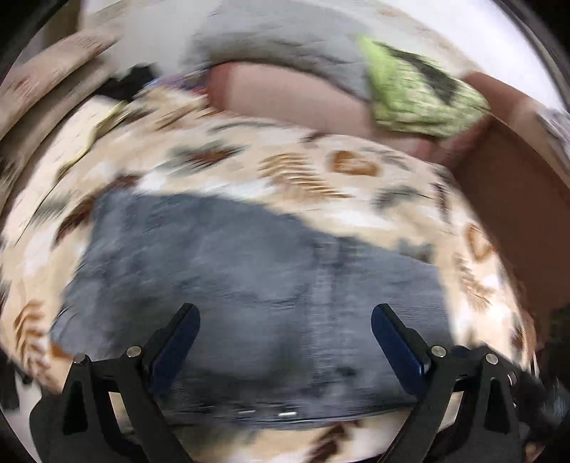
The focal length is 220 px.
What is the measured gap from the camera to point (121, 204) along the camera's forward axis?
0.641 ft

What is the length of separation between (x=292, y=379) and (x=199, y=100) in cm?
71.5

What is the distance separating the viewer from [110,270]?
156 mm

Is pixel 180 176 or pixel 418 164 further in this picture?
pixel 418 164

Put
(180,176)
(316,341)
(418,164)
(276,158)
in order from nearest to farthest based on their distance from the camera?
(316,341), (180,176), (276,158), (418,164)

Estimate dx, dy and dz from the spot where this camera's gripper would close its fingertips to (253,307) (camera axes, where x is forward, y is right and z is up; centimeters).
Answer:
(5.6, -2.7, -2.1)

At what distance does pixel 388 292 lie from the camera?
23.1 cm

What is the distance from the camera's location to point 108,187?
0.793 feet

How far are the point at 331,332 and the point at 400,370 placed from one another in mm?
136

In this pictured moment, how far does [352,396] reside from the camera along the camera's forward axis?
15.8 centimetres

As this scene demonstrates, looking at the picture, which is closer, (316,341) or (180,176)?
(316,341)

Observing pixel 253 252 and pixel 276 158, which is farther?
pixel 276 158

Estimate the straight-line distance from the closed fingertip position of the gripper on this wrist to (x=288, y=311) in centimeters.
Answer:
7.1

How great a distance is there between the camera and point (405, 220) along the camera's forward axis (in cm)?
36.3

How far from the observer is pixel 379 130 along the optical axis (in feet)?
1.915

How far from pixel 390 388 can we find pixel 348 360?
5.8 centimetres

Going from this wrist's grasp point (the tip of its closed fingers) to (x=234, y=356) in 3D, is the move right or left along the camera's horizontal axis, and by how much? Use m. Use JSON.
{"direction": "left", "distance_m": 0.040}

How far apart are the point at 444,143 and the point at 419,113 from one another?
0.232m

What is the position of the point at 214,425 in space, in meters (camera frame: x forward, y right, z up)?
(0.125, -0.057, -0.147)

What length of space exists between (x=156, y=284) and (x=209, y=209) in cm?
9.2

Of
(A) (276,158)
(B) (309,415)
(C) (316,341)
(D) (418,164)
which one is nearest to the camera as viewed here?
(B) (309,415)

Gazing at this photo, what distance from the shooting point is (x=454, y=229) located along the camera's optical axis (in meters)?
0.404

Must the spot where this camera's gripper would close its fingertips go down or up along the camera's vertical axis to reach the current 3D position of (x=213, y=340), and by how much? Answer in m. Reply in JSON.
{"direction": "down", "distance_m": 0.043}

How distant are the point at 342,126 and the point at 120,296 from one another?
685mm

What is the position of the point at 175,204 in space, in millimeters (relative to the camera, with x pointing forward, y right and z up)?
(206, -113, 42)

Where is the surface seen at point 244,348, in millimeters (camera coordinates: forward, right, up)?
(165, -33, -86)

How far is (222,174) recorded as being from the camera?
1.096ft
